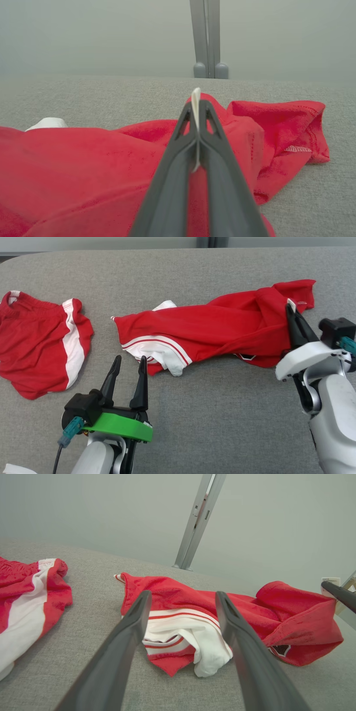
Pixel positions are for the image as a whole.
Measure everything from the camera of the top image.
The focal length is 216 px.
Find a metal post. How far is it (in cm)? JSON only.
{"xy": [204, 3], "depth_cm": 55.1}
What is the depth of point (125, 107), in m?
0.31
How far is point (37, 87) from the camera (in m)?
0.39
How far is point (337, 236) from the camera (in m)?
0.16
